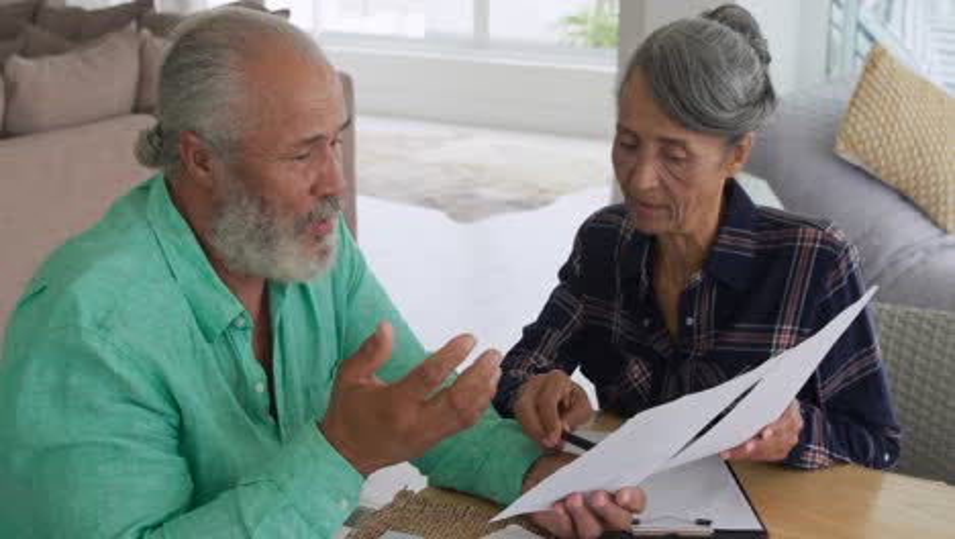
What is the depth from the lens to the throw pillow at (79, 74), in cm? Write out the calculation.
Edges: (5, 99), (139, 67)
Physical span across the view ≈ 38.5 cm
Apparent span = √((139 - 5)² + (99 - 67)²) = 138 px
Focal length ≈ 1310 px
Distance from the camera = focal length × physical span / apparent span = 1310 × 38.5 / 138 = 365.5 cm
